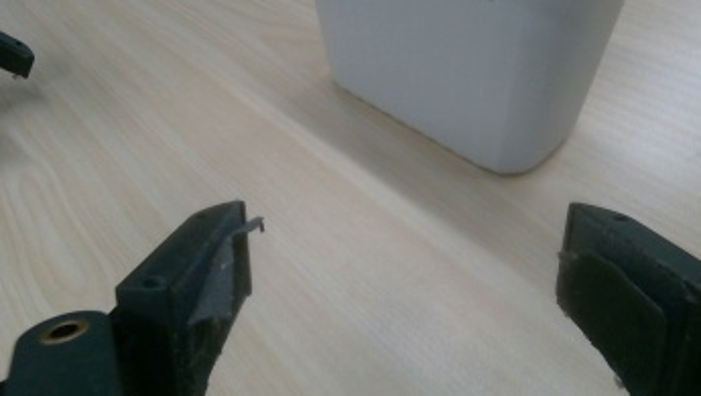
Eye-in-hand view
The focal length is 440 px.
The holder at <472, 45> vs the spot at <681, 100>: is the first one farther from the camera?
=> No
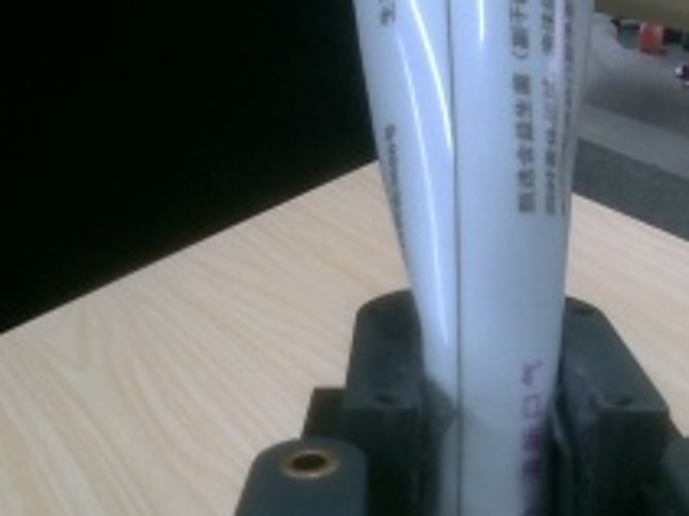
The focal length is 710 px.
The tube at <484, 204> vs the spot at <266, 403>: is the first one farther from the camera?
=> No
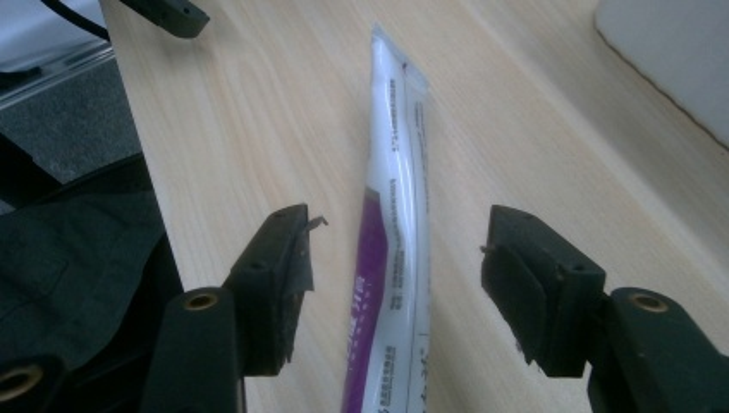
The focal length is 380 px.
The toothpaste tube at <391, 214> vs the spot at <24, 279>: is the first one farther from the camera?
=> No
